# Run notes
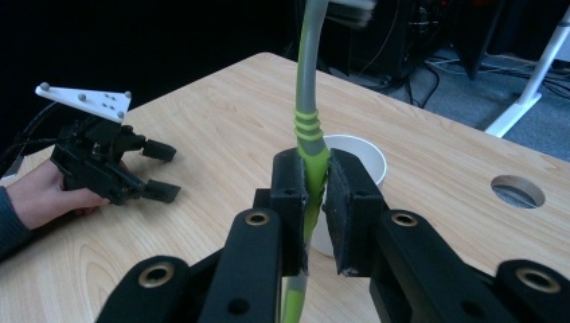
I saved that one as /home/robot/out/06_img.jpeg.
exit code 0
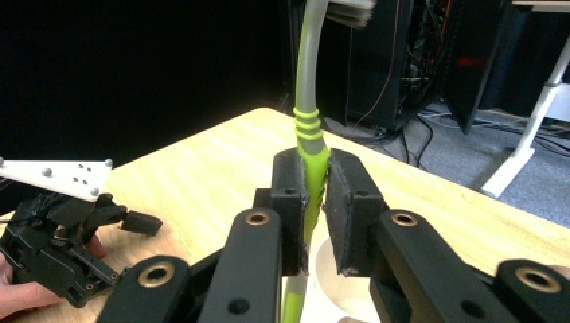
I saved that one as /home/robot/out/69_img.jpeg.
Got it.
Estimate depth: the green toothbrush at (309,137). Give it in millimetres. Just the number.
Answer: 94
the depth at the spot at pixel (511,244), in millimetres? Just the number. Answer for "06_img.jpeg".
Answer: 280
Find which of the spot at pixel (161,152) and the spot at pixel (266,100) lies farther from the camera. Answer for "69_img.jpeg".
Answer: spot at pixel (266,100)
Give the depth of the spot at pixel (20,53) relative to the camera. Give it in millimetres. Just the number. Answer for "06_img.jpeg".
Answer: 752
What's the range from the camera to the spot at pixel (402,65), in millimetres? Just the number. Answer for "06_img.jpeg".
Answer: 1592
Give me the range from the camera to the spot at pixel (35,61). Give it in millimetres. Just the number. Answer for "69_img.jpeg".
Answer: 728
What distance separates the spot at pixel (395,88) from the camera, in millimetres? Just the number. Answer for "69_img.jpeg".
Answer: 1488
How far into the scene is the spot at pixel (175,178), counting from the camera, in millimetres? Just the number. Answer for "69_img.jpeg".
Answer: 460
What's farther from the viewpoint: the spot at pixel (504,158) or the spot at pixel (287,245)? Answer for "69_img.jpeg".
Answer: spot at pixel (504,158)
